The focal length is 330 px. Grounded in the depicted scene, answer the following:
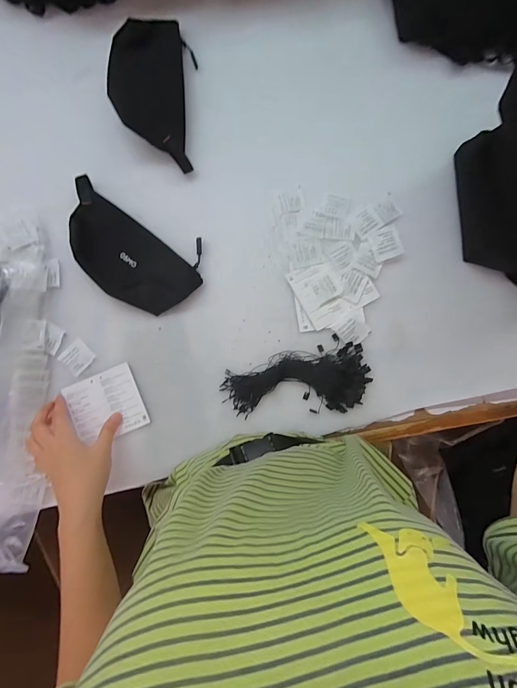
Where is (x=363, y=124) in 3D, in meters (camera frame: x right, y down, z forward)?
(0.148, -0.309, 0.465)

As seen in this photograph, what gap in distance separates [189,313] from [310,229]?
0.20 metres

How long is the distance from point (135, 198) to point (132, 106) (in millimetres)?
118

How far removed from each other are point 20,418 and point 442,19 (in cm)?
76.8

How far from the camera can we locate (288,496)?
290 millimetres

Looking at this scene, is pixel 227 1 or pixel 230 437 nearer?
pixel 230 437

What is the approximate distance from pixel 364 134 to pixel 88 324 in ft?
1.53

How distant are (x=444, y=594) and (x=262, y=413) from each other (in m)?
0.28

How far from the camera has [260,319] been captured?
0.46m

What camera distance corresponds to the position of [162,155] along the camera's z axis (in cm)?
46.2

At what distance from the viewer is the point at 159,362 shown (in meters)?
0.46

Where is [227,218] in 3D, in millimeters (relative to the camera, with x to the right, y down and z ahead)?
(-43, -178, 469)

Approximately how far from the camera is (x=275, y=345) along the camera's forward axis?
1.497ft

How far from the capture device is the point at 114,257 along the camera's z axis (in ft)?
1.47

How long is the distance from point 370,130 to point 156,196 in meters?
0.32

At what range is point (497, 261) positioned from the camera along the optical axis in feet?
1.32

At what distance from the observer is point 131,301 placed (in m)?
0.46

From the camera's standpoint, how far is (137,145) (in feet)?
1.50

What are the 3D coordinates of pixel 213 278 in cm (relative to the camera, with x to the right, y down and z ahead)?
(-6.3, -9.2, 46.0)
